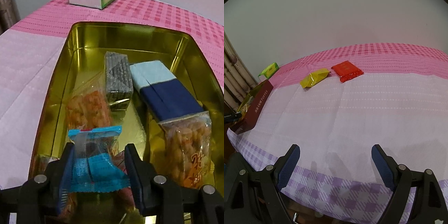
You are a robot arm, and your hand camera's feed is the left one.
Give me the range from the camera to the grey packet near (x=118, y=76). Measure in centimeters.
17.1 cm
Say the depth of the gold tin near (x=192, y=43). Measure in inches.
8.1 in
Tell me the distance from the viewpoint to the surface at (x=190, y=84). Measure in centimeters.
21.8 cm
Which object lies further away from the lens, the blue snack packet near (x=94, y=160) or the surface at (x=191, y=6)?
The surface at (x=191, y=6)
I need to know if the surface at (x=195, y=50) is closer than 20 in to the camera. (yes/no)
Yes
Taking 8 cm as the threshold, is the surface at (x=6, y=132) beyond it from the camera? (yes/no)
Yes
